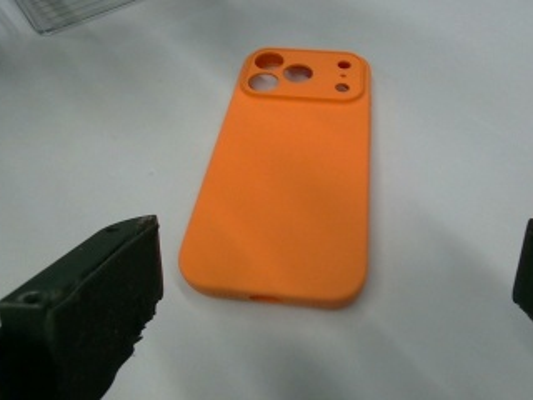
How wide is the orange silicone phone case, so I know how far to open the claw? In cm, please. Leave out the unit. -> 7.3
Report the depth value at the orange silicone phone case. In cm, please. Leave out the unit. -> 14.4
